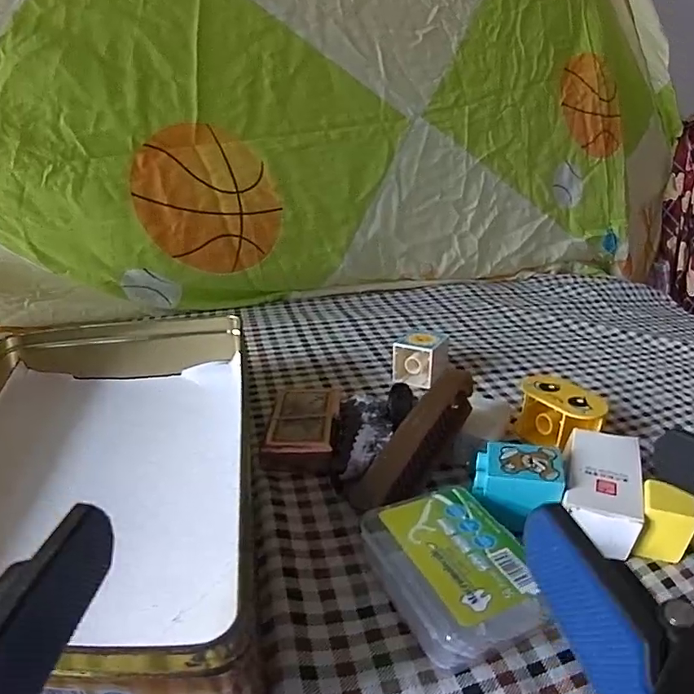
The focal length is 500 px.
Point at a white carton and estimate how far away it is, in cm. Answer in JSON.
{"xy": [604, 464], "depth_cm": 21.8}
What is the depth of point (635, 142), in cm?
63.7
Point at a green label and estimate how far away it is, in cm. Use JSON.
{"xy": [473, 564], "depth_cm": 17.4}
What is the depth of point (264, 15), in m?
0.418
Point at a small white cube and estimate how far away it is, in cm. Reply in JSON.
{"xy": [423, 350], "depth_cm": 35.7}
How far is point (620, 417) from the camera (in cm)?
30.9
